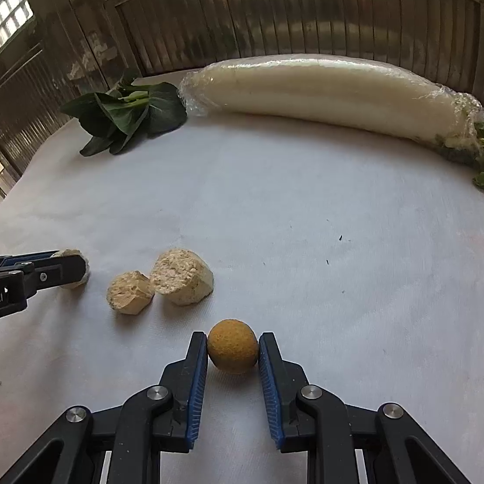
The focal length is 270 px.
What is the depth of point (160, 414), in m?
0.07
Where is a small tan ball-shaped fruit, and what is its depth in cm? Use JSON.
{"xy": [233, 350], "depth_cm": 11.1}
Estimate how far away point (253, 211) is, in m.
0.18
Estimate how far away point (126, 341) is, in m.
0.15
